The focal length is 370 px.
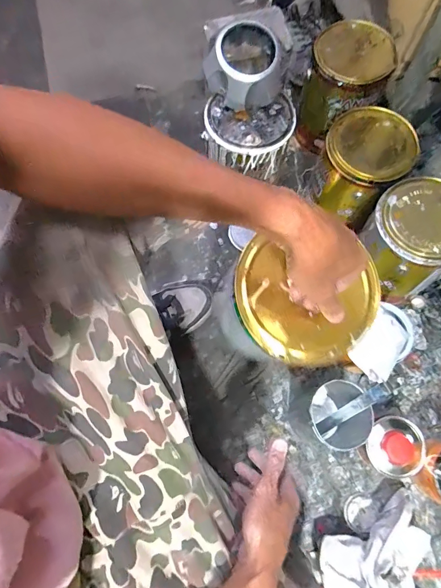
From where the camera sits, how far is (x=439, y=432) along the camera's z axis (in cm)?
70.4

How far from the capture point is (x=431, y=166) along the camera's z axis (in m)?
0.708

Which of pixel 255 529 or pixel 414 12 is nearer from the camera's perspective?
pixel 255 529

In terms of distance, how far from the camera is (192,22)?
1.200 metres

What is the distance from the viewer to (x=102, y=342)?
34.5 cm

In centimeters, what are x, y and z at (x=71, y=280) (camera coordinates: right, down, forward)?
(-12.8, -1.2, 31.8)

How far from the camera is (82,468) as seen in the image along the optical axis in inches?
14.41

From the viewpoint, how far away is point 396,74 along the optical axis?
74.2cm

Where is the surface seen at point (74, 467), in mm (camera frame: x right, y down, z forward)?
(-144, 171, 363)

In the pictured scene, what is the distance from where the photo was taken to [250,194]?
0.884 feet

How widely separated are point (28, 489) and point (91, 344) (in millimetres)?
131

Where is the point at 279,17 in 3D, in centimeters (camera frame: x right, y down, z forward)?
(11.8, -54.6, 73.1)

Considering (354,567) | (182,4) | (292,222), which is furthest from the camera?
(182,4)

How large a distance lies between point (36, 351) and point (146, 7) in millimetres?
1265

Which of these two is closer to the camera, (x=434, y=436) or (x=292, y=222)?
(x=292, y=222)

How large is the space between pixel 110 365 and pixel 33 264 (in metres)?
0.114

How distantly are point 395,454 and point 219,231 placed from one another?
55.3 cm

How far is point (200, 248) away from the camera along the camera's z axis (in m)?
0.819

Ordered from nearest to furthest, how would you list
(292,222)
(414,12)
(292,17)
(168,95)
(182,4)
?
(292,222) → (414,12) → (292,17) → (168,95) → (182,4)

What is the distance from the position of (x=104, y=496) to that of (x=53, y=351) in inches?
6.25

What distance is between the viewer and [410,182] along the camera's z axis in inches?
24.85

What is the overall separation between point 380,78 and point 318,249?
0.599m

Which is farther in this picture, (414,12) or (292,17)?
(292,17)
